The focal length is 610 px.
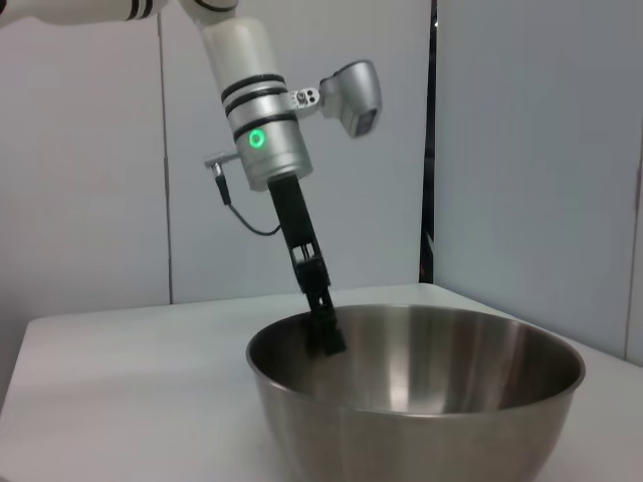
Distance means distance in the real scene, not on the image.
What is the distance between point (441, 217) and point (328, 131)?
24.1 cm

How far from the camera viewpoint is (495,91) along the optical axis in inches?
33.48

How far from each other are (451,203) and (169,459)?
651mm

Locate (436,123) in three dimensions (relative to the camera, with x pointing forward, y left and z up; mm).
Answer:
(1003, -178, 197)

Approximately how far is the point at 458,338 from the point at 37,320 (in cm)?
56.3

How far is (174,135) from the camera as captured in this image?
850 mm

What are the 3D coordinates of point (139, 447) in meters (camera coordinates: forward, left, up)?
(0.470, 0.145, -0.157)

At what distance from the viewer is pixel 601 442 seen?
19.23 inches

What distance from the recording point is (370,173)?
97.3 centimetres

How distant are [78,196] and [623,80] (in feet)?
2.212

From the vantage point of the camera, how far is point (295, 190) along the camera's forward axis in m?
0.466

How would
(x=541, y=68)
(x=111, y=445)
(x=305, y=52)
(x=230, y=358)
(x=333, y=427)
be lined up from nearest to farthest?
(x=333, y=427) < (x=111, y=445) < (x=230, y=358) < (x=541, y=68) < (x=305, y=52)

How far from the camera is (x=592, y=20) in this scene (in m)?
0.680

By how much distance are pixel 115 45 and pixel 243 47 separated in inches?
15.86

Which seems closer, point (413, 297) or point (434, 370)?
point (434, 370)

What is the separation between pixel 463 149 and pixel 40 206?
1.987ft

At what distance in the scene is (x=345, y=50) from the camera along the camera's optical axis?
927 mm

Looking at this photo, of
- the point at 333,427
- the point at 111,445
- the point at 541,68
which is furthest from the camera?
the point at 541,68

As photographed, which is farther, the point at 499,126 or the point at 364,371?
the point at 499,126

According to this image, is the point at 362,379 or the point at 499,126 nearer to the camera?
the point at 362,379

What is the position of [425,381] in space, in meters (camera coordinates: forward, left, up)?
(0.512, -0.082, -0.117)

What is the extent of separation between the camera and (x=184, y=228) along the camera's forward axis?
874 mm

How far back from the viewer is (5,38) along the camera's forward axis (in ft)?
2.489
